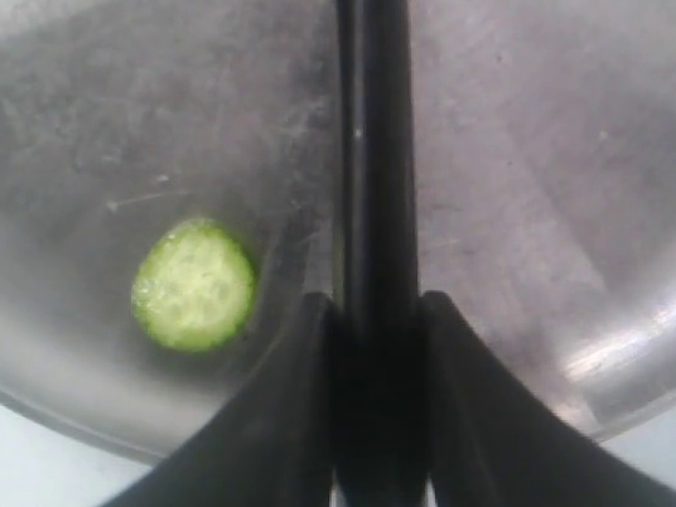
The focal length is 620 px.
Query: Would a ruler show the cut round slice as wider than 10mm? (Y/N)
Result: Y.
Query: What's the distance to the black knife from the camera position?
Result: Estimated at 109mm.
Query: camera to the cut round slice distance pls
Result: The depth is 128mm.
